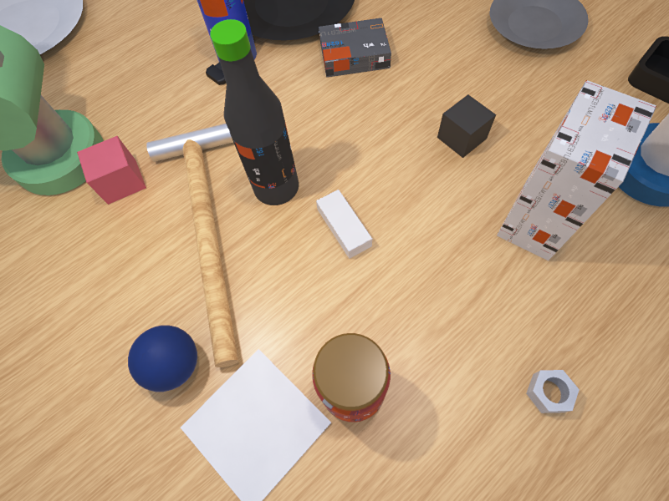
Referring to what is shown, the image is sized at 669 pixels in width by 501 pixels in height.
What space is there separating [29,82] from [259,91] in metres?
0.282

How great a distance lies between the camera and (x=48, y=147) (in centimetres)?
55.3

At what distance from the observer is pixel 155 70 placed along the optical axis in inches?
26.80

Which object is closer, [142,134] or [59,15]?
[142,134]

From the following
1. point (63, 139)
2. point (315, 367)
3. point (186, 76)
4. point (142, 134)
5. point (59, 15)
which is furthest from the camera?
point (59, 15)

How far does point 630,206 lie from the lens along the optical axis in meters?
0.538

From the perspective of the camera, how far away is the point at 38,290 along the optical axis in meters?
0.533

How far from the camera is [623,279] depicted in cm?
50.0

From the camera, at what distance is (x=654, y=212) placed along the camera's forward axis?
0.533 meters

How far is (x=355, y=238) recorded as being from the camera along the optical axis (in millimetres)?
515

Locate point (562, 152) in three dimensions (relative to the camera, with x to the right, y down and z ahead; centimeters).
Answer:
(19.5, -8.4, 38.1)

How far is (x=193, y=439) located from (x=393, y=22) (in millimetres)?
648

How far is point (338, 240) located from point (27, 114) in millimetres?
366

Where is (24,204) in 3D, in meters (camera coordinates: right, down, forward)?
(-0.410, -0.061, 0.588)

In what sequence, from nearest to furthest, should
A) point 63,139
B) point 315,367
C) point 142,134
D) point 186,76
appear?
point 315,367
point 63,139
point 142,134
point 186,76

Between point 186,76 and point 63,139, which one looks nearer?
point 63,139

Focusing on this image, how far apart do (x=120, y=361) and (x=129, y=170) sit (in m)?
0.229

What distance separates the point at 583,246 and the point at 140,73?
66.6cm

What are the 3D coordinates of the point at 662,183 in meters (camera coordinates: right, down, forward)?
(0.376, -0.077, 0.509)

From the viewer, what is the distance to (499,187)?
0.559m

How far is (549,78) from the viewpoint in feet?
2.071

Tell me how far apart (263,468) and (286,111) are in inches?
17.95

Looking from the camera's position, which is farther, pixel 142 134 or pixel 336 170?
pixel 142 134
